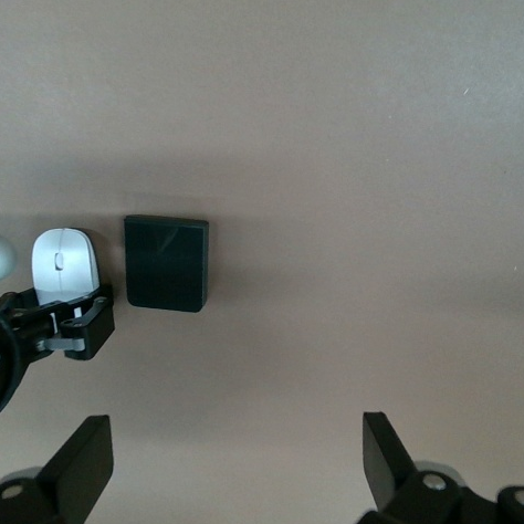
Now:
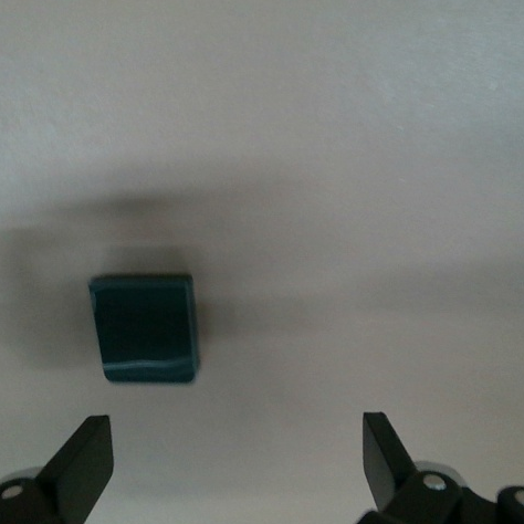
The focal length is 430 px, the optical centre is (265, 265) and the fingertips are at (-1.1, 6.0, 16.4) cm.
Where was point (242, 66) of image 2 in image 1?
[268, 53]
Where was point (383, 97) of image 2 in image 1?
[377, 91]
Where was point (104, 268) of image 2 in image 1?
[136, 208]
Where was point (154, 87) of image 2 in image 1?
[195, 63]
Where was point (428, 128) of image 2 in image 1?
[412, 120]
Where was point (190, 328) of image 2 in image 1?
[203, 267]
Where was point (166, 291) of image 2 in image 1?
[186, 230]
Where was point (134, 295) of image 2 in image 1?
[159, 232]
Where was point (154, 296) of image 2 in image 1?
[176, 235]
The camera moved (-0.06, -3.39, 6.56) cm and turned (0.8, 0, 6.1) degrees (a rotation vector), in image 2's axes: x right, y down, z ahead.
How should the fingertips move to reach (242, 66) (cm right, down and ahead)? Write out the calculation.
Same point in image 1: (268, 53)
Lens distortion: small
Corrected for the turn = (268, 53) rotated by (-0.8, 0, -6.1) degrees = (246, 61)
Shift in y = 61 − 66 = -5 px, too small to triangulate
Depth by eye ≈ 26.2 cm
Right of the camera = (x − centre x) × depth / focal length = (242 − 265) × 26.2 / 430 = -1.4 cm
Down from the camera = (y − centre y) × depth / focal length = (66 − 265) × 26.2 / 430 = -12.1 cm
Offset = (right, down, depth) − fingertips = (-1.4, -12.1, 26.2) − (-1.1, 6.0, 16.4) = (-0.3, -18.1, 9.8) cm
Between the fingers? no
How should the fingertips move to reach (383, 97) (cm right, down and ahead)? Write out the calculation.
Same point in image 1: (377, 91)
Lens distortion: small
Corrected for the turn = (377, 91) rotated by (-0.8, 0, -6.1) degrees = (358, 87)
Shift in x = 358 − 383 = -25 px
Pixels from centre = 358 − 265 = 93 px
Depth = (focal length × move right − pixels from centre × move ahead) / shift = (430 × (-0.06) − 93 × 6.56) / (-25) = (-25.8 − 610.08) / (-25) = -635.88 / (-25) = 25.4 cm
Right of the camera = (x − centre x) × depth / focal length = (383 − 265) × 25.4 / 430 = 7.0 cm
Down from the camera = (y − centre y) × depth / focal length = (97 − 265) × 25.4 / 430 = -9.9 cm
Offset = (right, down, depth) − fingertips = (7.0, -9.9, 25.4) − (-1.1, 6.0, 16.4) = (8.1, -15.9, 9.0) cm
Between the fingers? no
